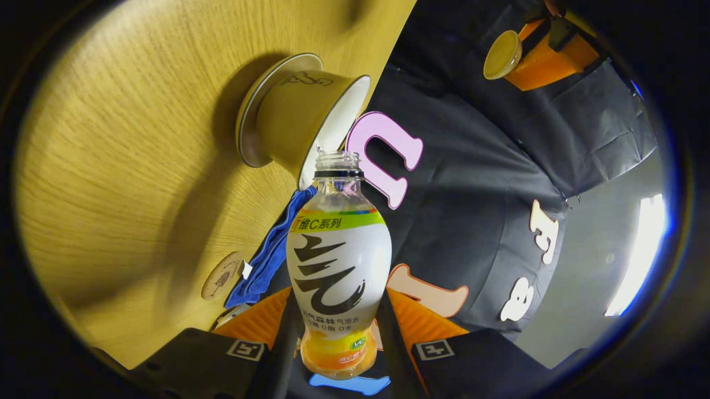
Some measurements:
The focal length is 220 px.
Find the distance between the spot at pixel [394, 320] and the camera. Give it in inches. It's about 3.8 inches away.
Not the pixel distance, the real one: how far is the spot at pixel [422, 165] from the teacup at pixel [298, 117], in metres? Just about 0.739 metres.
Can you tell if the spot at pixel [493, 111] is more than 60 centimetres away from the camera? yes
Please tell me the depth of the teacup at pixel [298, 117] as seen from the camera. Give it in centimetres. 7.2 centimetres.
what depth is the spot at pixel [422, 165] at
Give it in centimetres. Close to 75.3 centimetres.
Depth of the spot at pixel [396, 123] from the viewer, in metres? 0.773 metres or so.
